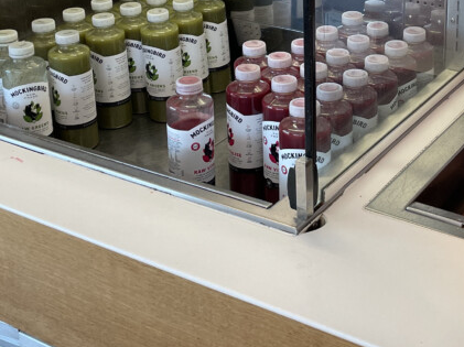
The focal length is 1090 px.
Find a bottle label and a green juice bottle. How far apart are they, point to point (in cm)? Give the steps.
Bottle label: at (192, 153), depth ≈ 141.5 cm
Green juice bottle: at (73, 89), depth ≈ 155.5 cm
Difference across the image ≈ 20.5 cm
Depth difference = 155.5 − 141.5 = 14.0 cm
Distance = √(difference across the image² + depth difference²) = √(20.5² + 14.0²) = 24.8 cm
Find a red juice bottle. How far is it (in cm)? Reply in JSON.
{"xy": [247, 130], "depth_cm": 141.8}
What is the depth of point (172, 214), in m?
1.287
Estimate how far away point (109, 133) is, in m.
1.635
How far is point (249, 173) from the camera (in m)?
1.432
